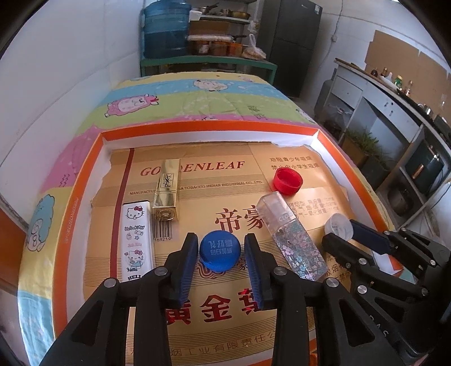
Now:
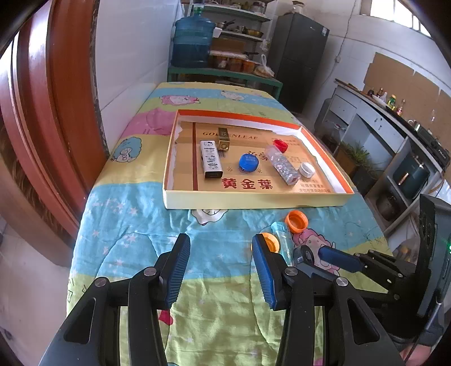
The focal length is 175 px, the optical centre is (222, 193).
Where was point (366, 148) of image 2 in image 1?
[375, 135]
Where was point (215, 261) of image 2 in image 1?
out of view
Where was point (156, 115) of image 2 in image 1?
[85, 140]
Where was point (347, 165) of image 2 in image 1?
[355, 155]
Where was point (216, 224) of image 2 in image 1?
out of view
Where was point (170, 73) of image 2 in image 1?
[143, 66]
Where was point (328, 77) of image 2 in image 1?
[326, 57]
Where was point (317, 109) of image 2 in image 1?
[316, 92]
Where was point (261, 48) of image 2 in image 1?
[249, 30]
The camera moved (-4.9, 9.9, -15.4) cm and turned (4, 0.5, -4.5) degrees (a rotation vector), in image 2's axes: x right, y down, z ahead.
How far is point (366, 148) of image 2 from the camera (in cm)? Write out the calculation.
Same point in image 1: (375, 135)
Lens distortion: too large to triangulate
Estimated depth ≈ 118.4 cm
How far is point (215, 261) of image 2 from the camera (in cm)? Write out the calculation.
Same point in image 1: out of view, so can't triangulate
Estimated depth ≈ 16.6 cm
